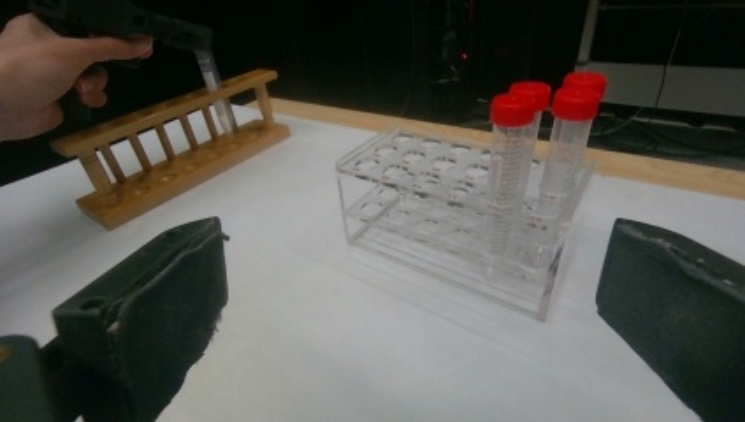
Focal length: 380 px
gripper opening for the red cap at pixel (513, 109): 2.1 cm.
distance from camera to the wooden rack at pixel (125, 197): 38.0 cm.
